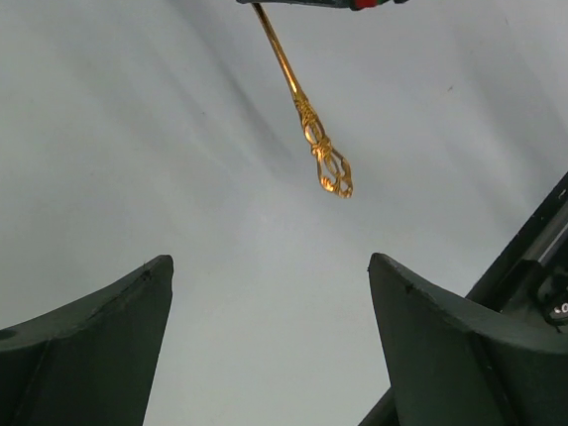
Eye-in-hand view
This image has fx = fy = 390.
Is the camera closer to the spot at pixel 34,84 than to the spot at pixel 405,411?
Options: No | Yes
No

depth of the spot at pixel 444,229
Options: 18.7 centimetres | 4.7 centimetres | 9.4 centimetres | 37.2 centimetres
37.2 centimetres

I want to know how far the spot at pixel 554,73 is from the camera.
Options: 24.1 centimetres | 42.0 centimetres
42.0 centimetres

Between the spot at pixel 99,1 and the spot at pixel 334,226, what's closest to the camera?
Options: the spot at pixel 334,226 | the spot at pixel 99,1
the spot at pixel 99,1

Can you tell how far the spot at pixel 327,100 is from the camera?
Options: 15.0 centimetres | 32.8 centimetres | 6.9 centimetres | 3.1 centimetres
32.8 centimetres

